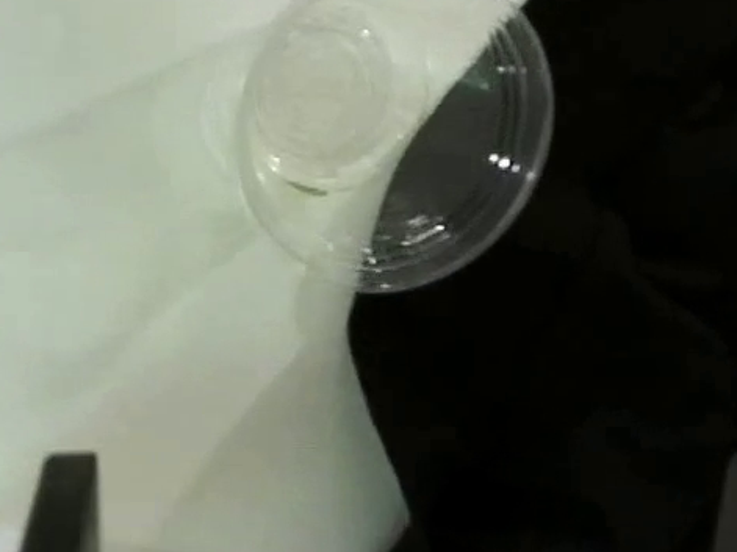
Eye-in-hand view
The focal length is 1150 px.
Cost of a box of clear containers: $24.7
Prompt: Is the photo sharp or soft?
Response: Soft and slightly blurry

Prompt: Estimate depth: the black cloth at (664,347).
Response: ~42.3cm

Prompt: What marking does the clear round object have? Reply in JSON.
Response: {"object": "clear round object", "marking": "concentric rings"}

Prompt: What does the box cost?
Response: $24.7

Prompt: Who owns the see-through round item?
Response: Can't tell from the photo

